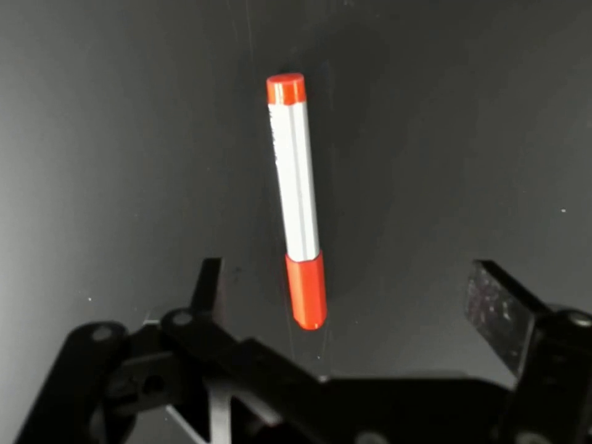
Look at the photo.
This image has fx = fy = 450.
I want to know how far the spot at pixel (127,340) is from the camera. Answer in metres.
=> It's 0.106 metres away.
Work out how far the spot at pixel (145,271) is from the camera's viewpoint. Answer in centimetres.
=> 24.0 centimetres, roughly.
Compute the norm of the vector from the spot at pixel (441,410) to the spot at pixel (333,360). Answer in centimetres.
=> Around 22.1 centimetres, point to point.
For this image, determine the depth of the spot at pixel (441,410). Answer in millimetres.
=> Depth: 89 millimetres.
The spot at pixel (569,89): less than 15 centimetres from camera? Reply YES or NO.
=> NO
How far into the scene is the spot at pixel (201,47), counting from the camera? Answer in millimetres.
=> That's 189 millimetres.
